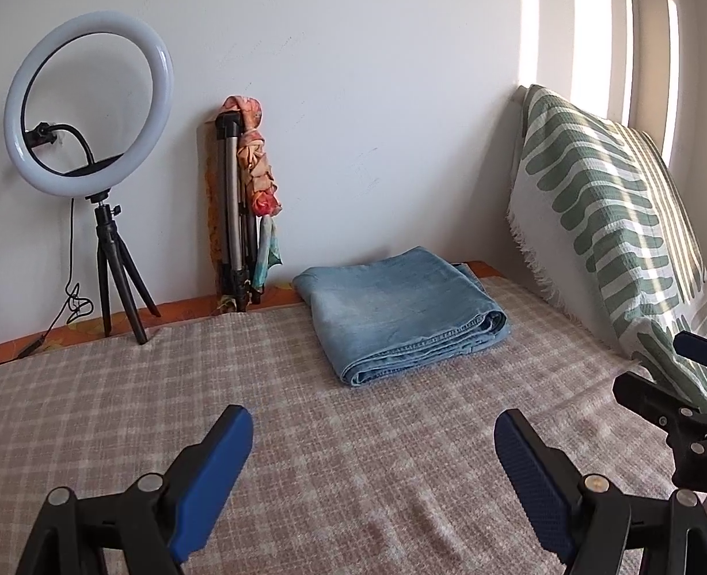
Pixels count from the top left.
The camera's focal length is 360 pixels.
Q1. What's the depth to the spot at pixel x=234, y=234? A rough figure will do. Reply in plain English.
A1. About 488 mm from the camera.

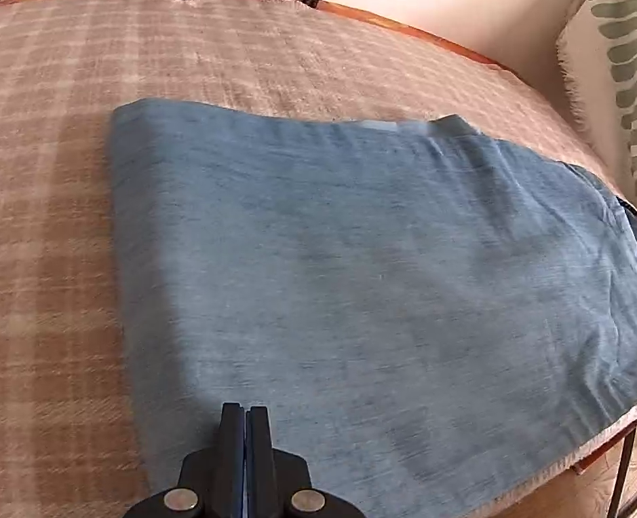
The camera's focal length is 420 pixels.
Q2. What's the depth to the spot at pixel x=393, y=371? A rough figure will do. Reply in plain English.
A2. About 173 mm from the camera.

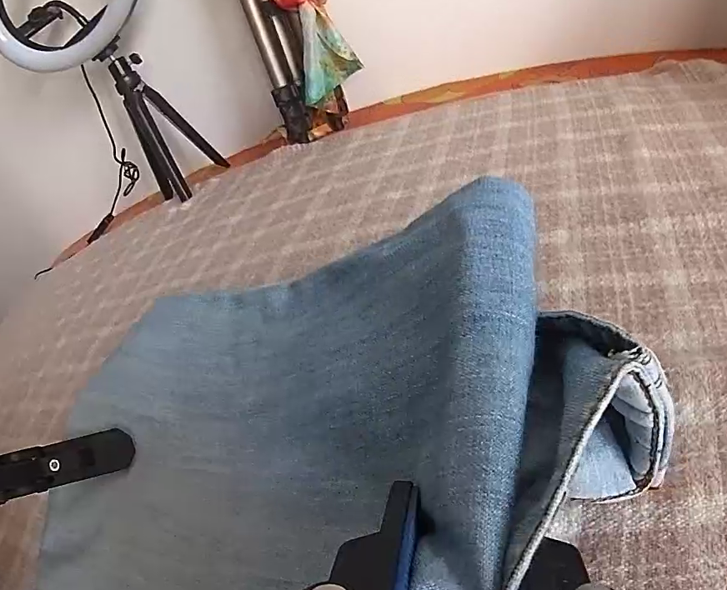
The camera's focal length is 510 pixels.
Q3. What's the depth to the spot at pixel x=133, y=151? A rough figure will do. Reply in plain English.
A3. About 714 mm from the camera.

